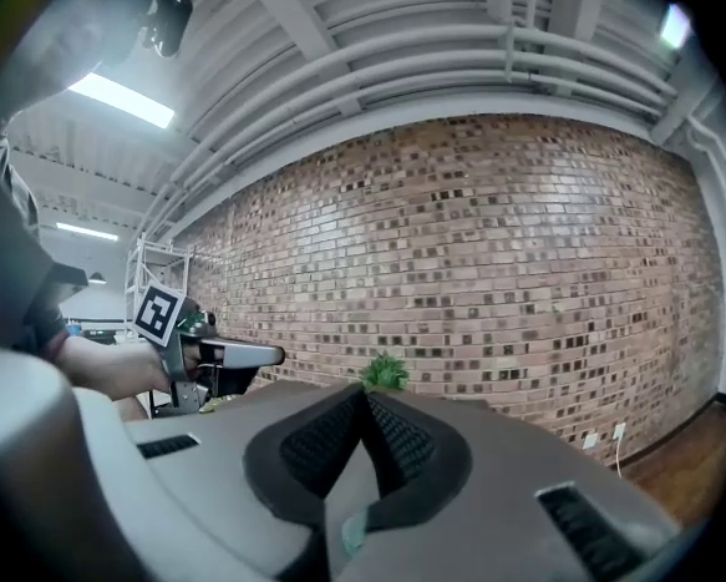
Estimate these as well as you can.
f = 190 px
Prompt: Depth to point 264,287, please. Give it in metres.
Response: 1.24

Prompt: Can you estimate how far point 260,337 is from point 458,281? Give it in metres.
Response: 1.30

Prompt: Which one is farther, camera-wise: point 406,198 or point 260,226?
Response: point 260,226

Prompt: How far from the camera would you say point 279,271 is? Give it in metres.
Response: 1.20

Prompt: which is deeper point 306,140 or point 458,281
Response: point 306,140

